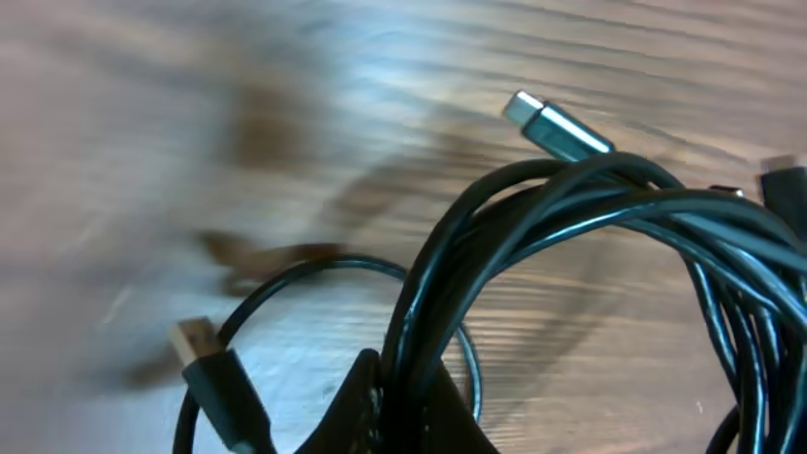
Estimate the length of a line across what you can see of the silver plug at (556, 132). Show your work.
Physical size: about 1.6 cm
Edges: (545, 151), (568, 115)
Size in pixels = sqrt((568 - 545)^2 + (151 - 115)^2) = 43 px
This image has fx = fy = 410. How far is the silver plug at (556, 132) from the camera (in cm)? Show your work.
Distance = focal length * physical size / size in pixels = 410 * 1.6 / 43 = 15.3 cm
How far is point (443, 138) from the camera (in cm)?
14.9
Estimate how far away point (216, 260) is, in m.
0.14
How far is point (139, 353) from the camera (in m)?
0.14
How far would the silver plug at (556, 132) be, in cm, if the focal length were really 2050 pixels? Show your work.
Distance = focal length * physical size / size in pixels = 2050 * 1.6 / 43 = 76.3 cm
